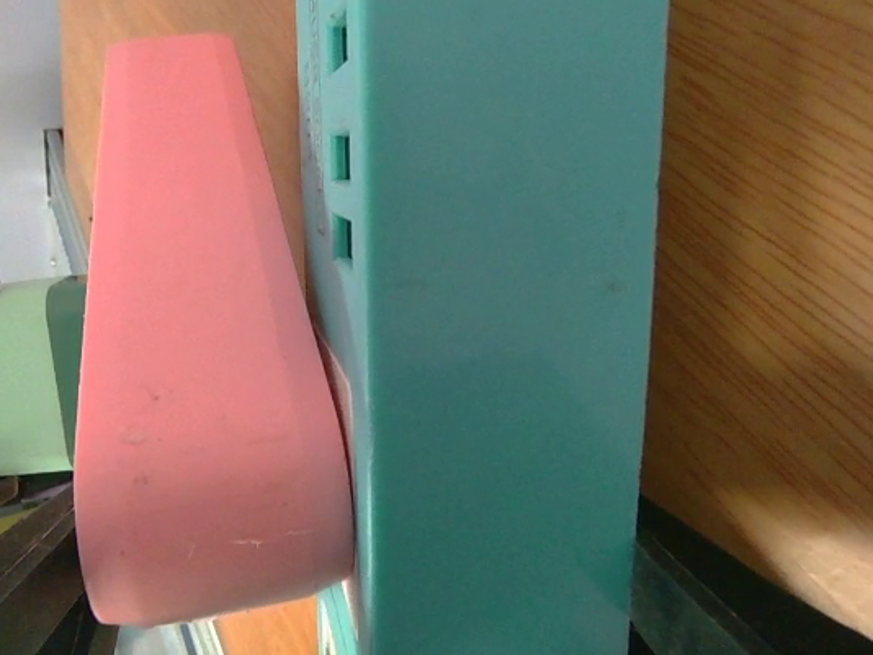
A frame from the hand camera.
1. From the camera's angle, does the pink socket head right if it's pushed at the teal strip? Answer in JSON.
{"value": "yes"}
2. If this photo were turned upside down, would the pink socket show up to the left or right of the teal strip? Answer in JSON.
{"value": "right"}
